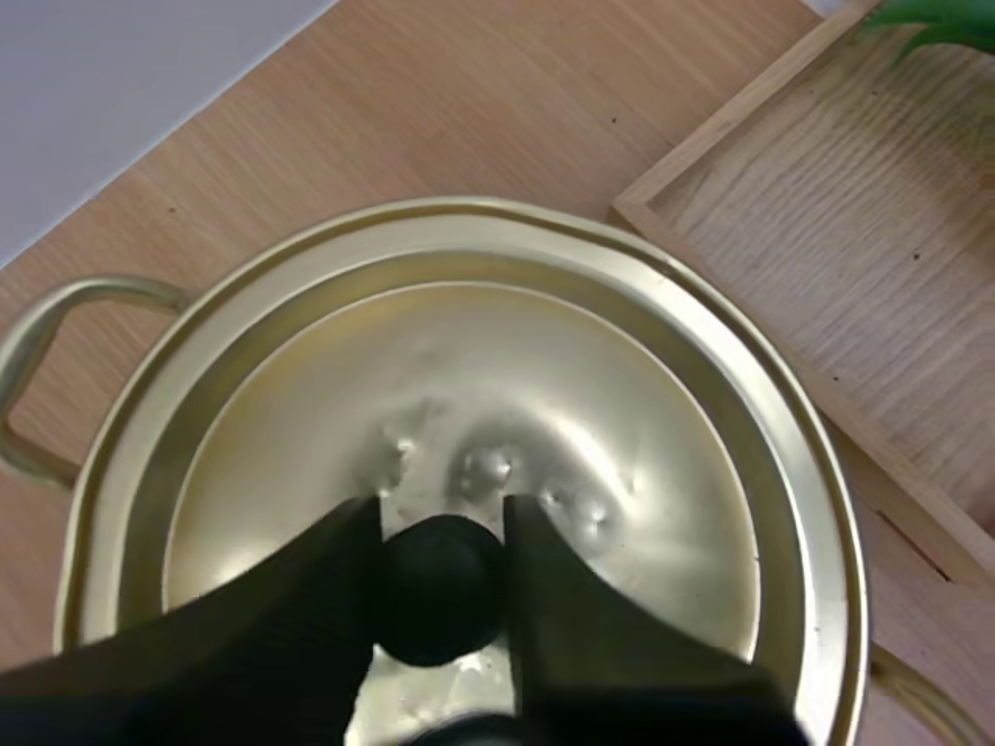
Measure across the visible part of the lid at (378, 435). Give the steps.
True size ~ 16.1 cm
Opposite edges: (119, 402), (847, 495)
Size in pixels = sqrt((847 - 119)**2 + (495 - 402)**2) = 734 px
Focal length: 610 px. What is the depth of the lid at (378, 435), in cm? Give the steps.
Depth = focal length * true size / size in pixels = 610 * 16.1 / 734 = 13.4 cm
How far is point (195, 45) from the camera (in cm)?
24.2
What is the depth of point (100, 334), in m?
0.221
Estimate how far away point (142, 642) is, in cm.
6.6
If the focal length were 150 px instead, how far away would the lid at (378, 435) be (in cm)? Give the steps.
Depth = focal length * true size / size in pixels = 150 * 16.1 / 734 = 3.3 cm
